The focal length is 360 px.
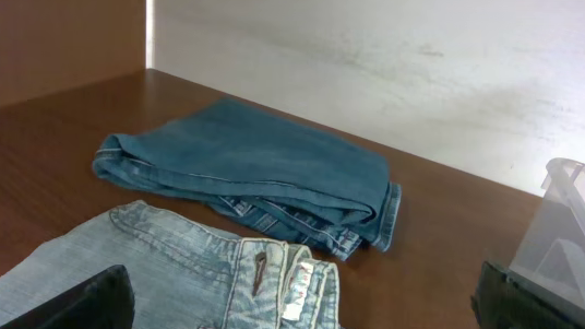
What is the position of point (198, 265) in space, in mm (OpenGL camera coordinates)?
(-73, -78, -279)

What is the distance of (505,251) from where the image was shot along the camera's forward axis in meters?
0.415

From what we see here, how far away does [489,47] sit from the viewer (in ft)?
1.640

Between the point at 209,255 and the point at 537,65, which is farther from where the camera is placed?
the point at 537,65

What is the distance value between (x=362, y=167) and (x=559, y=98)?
0.318 metres

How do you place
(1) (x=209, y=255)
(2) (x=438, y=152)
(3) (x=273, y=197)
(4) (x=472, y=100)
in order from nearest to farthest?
(1) (x=209, y=255) → (3) (x=273, y=197) → (4) (x=472, y=100) → (2) (x=438, y=152)

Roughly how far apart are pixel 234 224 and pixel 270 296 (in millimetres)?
126

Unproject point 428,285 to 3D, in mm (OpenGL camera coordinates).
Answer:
(135, -120, -347)

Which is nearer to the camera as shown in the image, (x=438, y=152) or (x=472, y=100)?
(x=472, y=100)

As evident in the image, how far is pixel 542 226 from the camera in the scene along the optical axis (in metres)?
0.341

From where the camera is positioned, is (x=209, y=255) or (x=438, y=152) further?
(x=438, y=152)

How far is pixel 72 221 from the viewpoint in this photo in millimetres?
338

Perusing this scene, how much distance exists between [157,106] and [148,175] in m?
0.260

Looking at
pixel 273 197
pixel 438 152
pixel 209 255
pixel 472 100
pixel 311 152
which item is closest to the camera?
pixel 209 255

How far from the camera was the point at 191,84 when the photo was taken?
2.302 ft

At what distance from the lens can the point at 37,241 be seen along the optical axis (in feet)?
1.023

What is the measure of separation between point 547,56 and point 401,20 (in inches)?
8.33

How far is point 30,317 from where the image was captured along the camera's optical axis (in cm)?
6.8

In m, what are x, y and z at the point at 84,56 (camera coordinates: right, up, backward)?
(-0.342, 0.179, -0.592)

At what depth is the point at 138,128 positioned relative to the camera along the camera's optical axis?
20.25 inches

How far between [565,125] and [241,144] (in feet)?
1.560

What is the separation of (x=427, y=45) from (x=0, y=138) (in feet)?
1.916

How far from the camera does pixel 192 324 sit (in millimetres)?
240
